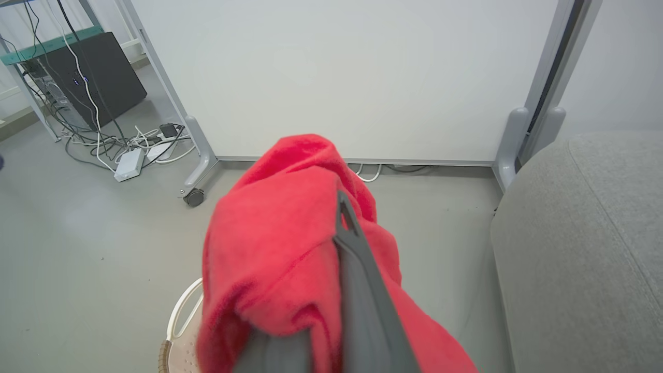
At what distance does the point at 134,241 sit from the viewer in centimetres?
78.0

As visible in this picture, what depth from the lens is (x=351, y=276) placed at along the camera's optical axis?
0.208ft

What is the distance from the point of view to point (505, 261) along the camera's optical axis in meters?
0.40

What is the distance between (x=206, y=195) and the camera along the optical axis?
2.941ft

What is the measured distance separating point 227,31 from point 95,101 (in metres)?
1.44

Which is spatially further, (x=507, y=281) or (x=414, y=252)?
(x=414, y=252)

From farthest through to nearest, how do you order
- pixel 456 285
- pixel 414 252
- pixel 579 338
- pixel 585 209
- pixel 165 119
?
pixel 165 119 → pixel 414 252 → pixel 456 285 → pixel 585 209 → pixel 579 338

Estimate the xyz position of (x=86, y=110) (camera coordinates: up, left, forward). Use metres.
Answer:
(0.440, 1.431, 1.426)

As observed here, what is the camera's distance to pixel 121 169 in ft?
3.55

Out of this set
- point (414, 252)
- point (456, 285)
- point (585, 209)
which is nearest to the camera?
point (585, 209)

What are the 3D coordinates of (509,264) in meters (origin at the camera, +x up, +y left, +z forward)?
(-0.125, -0.283, 0.386)

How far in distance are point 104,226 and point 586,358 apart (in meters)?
1.20

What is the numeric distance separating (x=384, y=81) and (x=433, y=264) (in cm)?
46.0

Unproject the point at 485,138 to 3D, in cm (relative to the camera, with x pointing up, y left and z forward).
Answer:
(12.3, -41.8, 66.4)

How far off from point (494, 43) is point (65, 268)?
1.31 m

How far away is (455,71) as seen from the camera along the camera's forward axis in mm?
570

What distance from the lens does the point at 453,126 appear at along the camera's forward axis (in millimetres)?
661

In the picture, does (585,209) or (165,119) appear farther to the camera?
(165,119)

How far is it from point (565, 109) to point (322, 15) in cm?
60.8

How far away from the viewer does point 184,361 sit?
1.309ft

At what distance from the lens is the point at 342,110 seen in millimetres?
703

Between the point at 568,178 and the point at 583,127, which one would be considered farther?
the point at 583,127

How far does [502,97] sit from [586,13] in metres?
0.20
